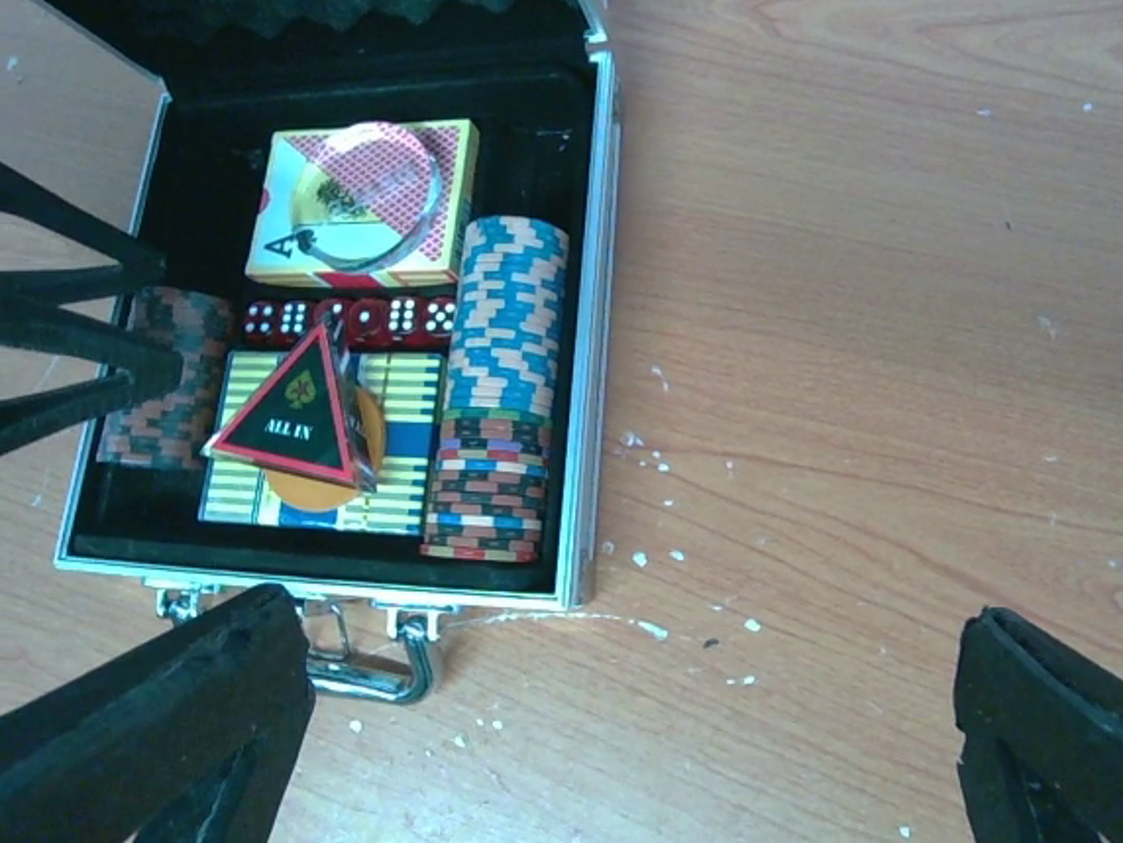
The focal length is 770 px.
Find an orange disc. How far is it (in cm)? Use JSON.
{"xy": [303, 494], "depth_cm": 27.3}
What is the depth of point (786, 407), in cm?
27.7
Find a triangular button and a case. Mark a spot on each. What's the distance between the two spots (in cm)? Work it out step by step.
Triangular button: pixel (299, 425), depth ~ 26.9 cm
Case: pixel (525, 67), depth ~ 29.0 cm
Gap in the image plane ~ 15.4 cm
Depth gap = 29.0 - 26.9 = 2.1 cm
Distance = sqrt(gap in the image plane**2 + depth gap**2) = sqrt(15.4**2 + 2.1**2) = 15.5 cm
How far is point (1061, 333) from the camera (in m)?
0.263
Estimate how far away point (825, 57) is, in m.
0.308
